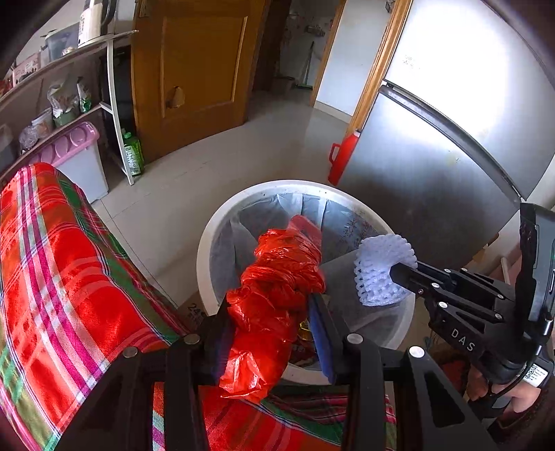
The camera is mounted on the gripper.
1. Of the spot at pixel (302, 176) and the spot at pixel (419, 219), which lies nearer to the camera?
the spot at pixel (419, 219)
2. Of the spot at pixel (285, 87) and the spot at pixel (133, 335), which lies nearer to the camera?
the spot at pixel (133, 335)
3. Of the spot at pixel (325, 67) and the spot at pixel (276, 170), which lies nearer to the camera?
the spot at pixel (276, 170)
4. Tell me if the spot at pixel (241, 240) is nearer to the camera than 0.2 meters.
no
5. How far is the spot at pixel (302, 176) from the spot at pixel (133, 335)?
1.134 meters
